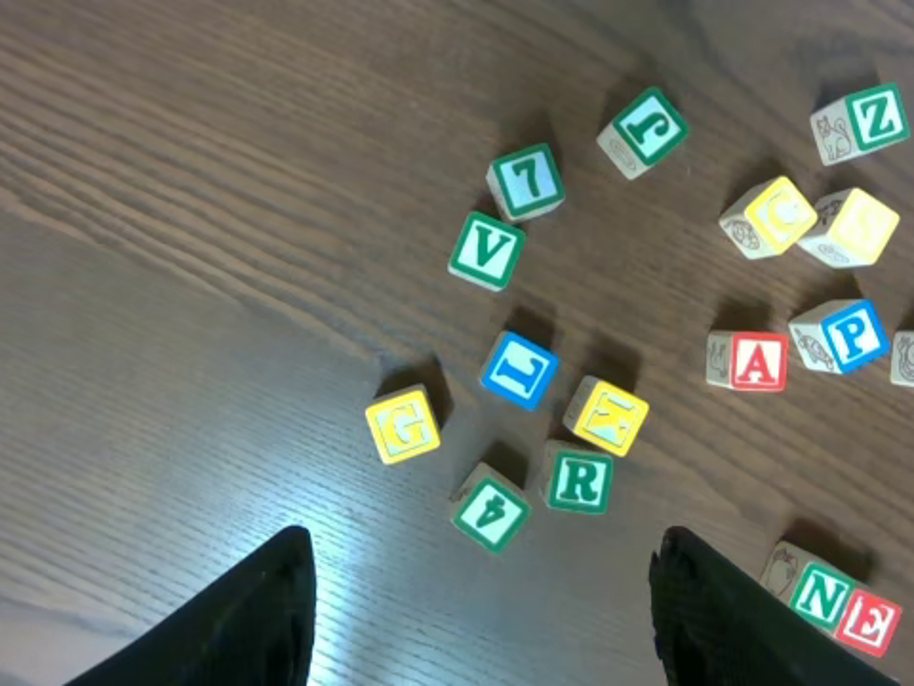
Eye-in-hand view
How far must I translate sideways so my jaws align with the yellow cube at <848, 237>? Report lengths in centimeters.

right: 19.0

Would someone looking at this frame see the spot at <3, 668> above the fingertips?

No.

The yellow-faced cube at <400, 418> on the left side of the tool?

Yes.

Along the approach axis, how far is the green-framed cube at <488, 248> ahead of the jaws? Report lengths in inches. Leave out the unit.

8.8

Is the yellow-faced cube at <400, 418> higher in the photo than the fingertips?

Yes.

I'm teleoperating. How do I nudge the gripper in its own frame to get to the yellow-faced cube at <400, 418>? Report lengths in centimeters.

left: 3.8; down: 9.4; forward: 18.6

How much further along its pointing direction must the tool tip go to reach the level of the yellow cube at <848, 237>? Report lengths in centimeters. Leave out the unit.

23.7

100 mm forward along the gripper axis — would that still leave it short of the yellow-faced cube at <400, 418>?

Yes.

